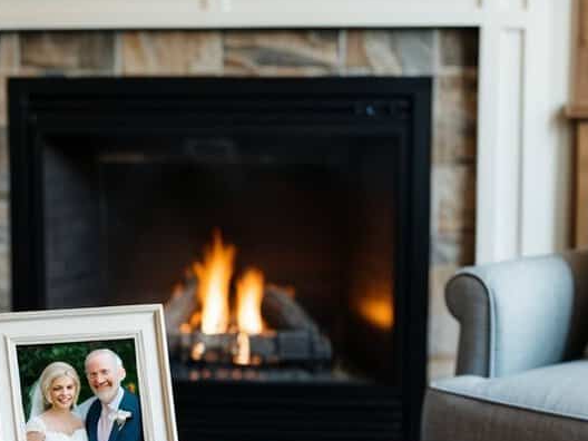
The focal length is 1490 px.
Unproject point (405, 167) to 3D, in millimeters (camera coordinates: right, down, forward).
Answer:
(298, -141, 4015)

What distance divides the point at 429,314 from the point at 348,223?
40 centimetres

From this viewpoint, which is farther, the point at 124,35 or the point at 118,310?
the point at 124,35

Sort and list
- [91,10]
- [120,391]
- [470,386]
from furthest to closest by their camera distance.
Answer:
[91,10]
[470,386]
[120,391]

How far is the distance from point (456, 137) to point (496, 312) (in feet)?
3.85

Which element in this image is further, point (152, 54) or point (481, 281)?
point (152, 54)

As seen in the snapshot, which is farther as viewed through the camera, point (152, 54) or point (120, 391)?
point (152, 54)

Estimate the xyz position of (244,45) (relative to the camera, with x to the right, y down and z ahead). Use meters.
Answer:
(-0.13, -0.47, 3.99)

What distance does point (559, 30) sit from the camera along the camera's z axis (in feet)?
13.2

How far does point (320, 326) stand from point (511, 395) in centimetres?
166

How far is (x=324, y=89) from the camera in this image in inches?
157

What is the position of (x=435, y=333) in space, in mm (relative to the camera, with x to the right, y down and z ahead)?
(383, 306, 4049)

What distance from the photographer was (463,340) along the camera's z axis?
9.68 ft

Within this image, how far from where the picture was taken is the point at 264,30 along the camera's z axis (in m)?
3.99

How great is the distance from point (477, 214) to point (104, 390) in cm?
206

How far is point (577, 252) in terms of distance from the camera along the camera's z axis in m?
3.25

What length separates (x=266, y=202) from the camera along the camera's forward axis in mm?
4304

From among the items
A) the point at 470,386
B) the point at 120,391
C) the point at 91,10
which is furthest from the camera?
the point at 91,10

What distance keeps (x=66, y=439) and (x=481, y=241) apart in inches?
83.5

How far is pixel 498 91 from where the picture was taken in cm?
400

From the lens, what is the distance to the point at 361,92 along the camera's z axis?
13.1 ft

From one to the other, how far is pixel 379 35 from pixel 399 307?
0.73 m

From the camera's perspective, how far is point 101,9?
397cm
